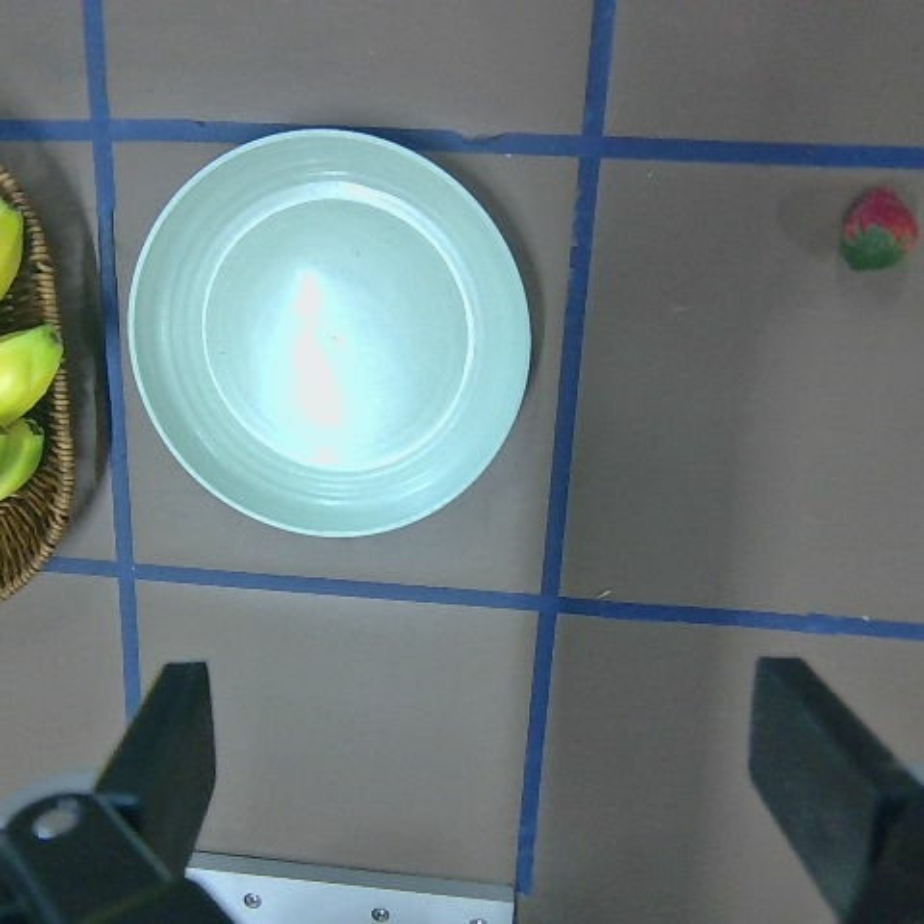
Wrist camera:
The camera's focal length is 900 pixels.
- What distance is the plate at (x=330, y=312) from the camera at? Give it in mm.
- It's 448 millimetres away.
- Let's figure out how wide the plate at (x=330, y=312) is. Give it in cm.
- 19.5 centimetres wide.
